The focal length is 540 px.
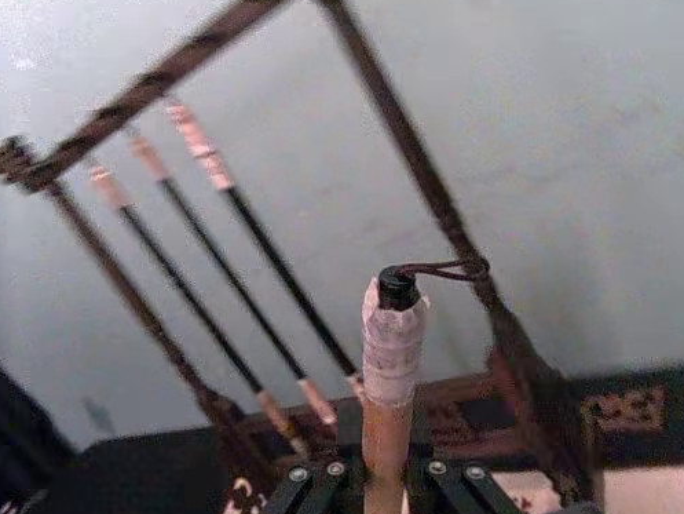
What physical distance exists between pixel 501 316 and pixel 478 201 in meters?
0.122

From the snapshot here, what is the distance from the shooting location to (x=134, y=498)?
0.667m

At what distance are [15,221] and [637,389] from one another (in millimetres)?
669

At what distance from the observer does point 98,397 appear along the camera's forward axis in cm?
81.6

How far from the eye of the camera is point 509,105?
1.100 feet

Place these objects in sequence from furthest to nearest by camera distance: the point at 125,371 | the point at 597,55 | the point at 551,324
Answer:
the point at 125,371, the point at 551,324, the point at 597,55

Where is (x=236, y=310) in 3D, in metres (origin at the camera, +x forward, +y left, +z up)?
(0.562, 0.108, -0.055)

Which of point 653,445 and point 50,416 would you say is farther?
point 50,416

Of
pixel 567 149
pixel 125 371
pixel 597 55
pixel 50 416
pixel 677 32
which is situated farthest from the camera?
pixel 50 416

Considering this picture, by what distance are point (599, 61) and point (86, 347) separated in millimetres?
709

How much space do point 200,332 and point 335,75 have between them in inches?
14.00

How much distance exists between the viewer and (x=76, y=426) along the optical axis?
2.993ft

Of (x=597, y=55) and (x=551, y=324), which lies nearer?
(x=597, y=55)

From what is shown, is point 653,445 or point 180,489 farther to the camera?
point 180,489

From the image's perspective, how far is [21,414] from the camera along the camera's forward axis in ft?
2.970

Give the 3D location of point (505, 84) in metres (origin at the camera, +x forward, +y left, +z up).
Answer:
(0.329, -0.101, 0.106)

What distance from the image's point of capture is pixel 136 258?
590 mm

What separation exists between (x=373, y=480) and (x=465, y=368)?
34.5 cm

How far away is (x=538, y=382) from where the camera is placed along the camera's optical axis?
0.290 metres

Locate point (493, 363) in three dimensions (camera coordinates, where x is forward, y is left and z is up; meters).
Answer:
(0.297, -0.084, -0.058)

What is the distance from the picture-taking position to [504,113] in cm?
34.0

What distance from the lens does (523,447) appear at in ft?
1.044

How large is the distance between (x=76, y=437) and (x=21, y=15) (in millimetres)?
721
